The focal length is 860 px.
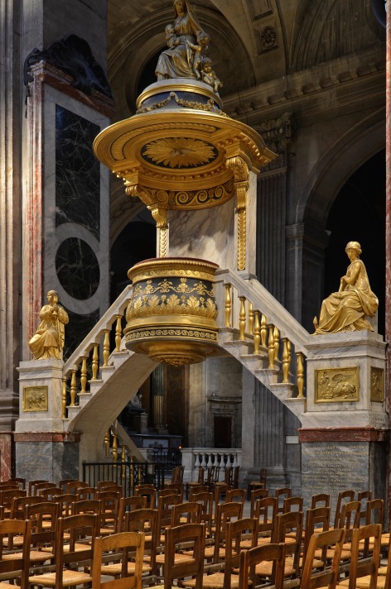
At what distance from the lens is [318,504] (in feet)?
32.2

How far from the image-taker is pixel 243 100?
1962 cm

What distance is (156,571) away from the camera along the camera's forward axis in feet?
20.7

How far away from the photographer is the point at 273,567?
4.89 metres

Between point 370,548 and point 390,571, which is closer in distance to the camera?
point 390,571

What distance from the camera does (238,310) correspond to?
1173 cm

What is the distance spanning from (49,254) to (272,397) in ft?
20.4

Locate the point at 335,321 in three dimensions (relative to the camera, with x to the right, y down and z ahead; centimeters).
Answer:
(160, 31, 974)

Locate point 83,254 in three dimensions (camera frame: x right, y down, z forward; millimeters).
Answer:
(-1931, -691, 14764)

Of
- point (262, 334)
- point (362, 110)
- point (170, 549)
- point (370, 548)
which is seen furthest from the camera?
point (362, 110)

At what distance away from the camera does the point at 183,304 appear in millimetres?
11048

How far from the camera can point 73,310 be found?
47.2 ft

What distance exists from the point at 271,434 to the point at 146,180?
22.9ft

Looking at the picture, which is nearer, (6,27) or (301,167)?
(6,27)

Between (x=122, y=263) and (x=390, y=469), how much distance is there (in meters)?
18.7

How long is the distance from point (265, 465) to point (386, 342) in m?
8.52

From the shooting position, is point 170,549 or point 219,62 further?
point 219,62

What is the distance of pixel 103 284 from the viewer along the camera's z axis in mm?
15077

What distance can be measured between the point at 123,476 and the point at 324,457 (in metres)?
4.93

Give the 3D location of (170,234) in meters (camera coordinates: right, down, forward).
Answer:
(-0.40, -0.96, 13.74)

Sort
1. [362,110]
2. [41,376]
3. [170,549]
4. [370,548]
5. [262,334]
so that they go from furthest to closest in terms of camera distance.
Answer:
[362,110], [41,376], [262,334], [370,548], [170,549]

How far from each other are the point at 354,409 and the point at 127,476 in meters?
6.25

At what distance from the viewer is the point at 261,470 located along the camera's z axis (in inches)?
689
